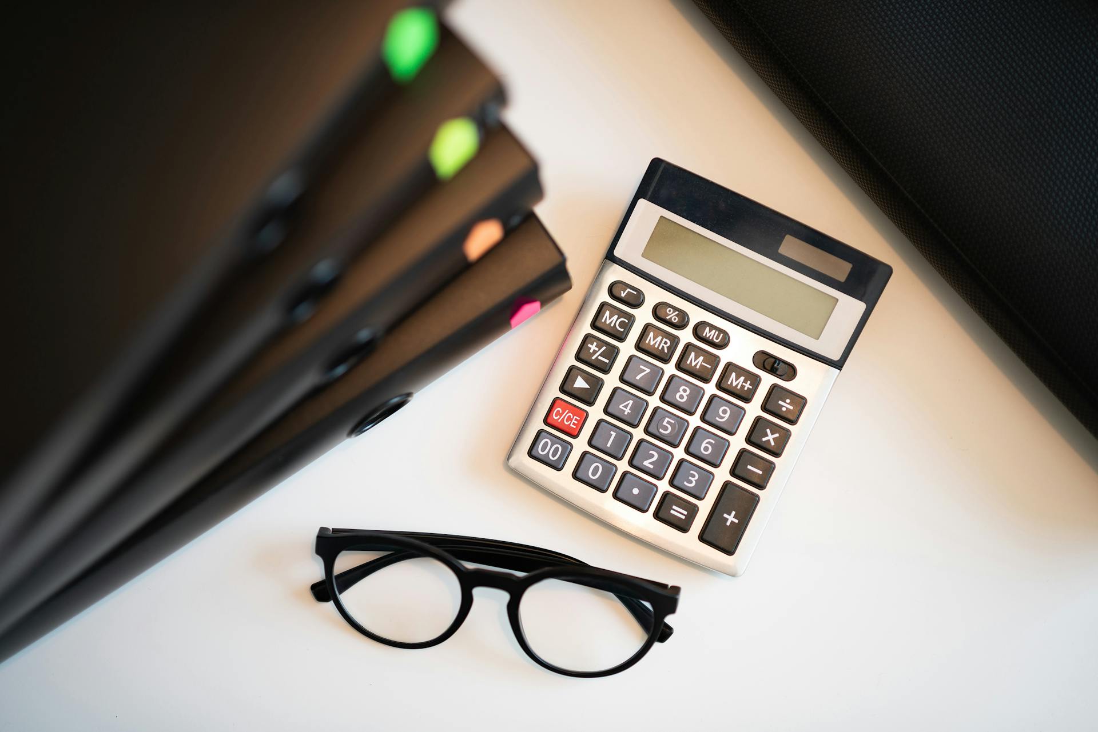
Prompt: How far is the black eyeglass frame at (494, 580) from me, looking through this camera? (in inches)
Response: It's roughly 13.5 in from the lens.

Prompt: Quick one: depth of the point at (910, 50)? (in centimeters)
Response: 33.8 cm or so.

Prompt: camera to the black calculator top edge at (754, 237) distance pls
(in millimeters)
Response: Around 361 mm.

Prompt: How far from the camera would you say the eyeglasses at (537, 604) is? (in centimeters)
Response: 36.2 cm.

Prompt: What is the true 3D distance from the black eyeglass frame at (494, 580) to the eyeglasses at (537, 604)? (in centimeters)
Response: Estimated: 2.8 cm.

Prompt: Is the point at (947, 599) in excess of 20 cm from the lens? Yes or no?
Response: yes

